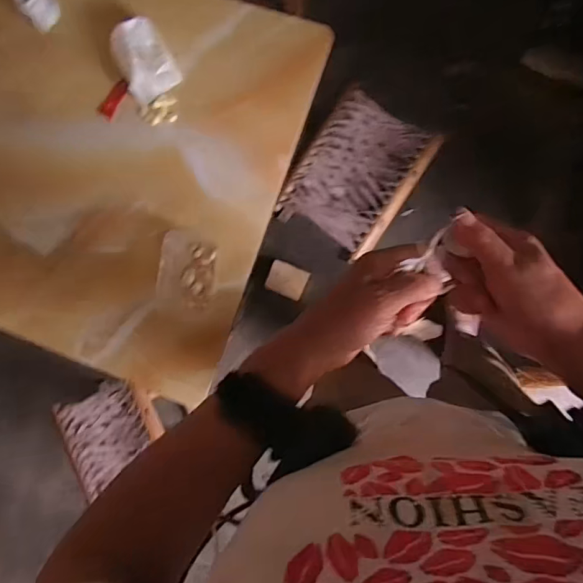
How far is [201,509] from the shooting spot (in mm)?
317

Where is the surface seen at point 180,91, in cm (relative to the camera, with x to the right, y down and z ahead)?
(-21.9, -39.4, 88.2)

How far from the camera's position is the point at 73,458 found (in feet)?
3.55

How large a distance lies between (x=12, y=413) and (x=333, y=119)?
120.7 centimetres

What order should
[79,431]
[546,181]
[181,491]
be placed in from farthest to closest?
[546,181]
[79,431]
[181,491]

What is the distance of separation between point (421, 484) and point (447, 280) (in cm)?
14.4

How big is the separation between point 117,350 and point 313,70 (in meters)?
0.69

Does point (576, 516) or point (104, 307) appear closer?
point (576, 516)

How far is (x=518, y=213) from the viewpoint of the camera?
53.20 inches

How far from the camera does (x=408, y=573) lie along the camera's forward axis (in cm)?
22.3

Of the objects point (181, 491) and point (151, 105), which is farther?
point (151, 105)

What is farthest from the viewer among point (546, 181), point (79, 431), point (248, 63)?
point (546, 181)

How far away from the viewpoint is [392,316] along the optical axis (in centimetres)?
33.1

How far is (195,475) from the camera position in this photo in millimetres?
320

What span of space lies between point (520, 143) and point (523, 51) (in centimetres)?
23.2

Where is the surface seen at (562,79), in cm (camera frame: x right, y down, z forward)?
(67.0, -52.7, 116.9)

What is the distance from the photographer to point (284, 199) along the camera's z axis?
3.315 ft

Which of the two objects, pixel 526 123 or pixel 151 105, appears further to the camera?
pixel 526 123

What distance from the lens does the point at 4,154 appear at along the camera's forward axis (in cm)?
98.7

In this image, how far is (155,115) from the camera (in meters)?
0.89

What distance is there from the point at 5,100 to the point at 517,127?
1.29 meters

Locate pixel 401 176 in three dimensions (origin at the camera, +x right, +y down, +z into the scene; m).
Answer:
(0.233, -0.246, 0.992)

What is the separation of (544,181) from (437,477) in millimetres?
1219
